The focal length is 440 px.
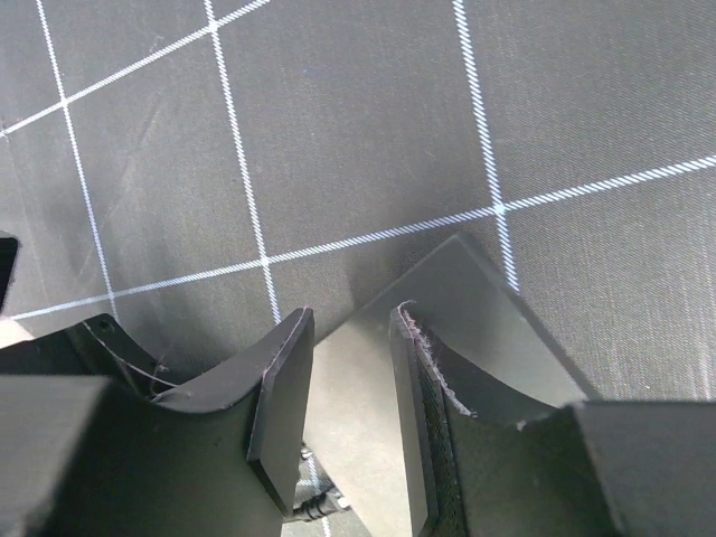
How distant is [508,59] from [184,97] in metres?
0.144

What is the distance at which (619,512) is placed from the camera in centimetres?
2.9

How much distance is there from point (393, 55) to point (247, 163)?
7.8cm

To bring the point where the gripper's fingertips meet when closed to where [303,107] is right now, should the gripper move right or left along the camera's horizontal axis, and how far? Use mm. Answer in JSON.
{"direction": "left", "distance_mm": 21}

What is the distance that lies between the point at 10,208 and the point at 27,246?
0.025m

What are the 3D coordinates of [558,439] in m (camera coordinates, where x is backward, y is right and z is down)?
(-0.037, 0.017, 0.015)

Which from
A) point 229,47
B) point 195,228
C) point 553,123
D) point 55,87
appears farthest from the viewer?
point 55,87

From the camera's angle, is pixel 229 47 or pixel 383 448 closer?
pixel 383 448

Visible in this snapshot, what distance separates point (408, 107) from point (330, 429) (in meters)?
0.128

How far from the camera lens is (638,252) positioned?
14.6 centimetres

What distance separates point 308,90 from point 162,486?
6.54 inches

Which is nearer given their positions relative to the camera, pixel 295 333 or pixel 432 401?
pixel 432 401

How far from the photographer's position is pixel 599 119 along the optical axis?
0.145 meters

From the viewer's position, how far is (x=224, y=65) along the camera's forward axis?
0.194 metres

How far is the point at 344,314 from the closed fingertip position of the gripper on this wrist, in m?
0.041

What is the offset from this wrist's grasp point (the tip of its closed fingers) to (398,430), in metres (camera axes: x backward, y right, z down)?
(-0.012, 0.017, 0.042)

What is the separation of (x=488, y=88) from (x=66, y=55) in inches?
8.55

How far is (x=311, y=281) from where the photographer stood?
194mm

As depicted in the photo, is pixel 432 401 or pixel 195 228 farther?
pixel 195 228

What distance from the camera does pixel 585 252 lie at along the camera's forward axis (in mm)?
152

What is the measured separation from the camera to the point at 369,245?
181mm

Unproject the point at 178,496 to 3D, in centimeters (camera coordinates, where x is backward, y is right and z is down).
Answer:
(-5.0, -2.1, 2.6)

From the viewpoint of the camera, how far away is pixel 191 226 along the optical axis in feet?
0.698

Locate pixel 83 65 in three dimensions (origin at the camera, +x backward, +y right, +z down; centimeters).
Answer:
(-22.4, -14.3, -10.5)

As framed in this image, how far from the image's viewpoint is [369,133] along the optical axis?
17.4 cm

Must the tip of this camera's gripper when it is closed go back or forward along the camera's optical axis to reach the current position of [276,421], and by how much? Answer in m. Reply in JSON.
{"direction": "back", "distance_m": 0.063}

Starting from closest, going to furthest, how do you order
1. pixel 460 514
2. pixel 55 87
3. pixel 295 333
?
pixel 460 514
pixel 295 333
pixel 55 87
